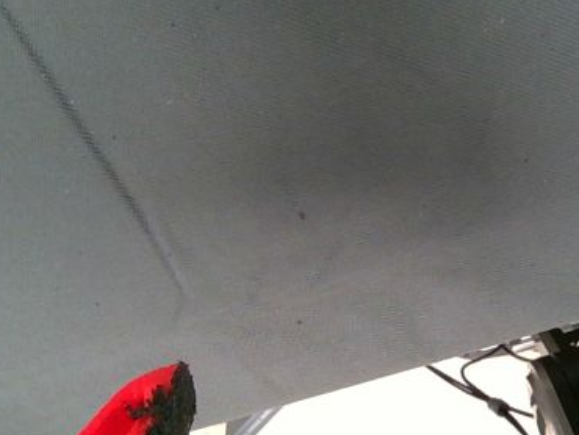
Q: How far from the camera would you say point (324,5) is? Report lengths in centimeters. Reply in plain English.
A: I'd say 16.2 cm.
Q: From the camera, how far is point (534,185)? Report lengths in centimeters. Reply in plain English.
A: About 19.1 cm from the camera.
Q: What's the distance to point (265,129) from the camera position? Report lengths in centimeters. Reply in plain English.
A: Looks like 18.0 cm.
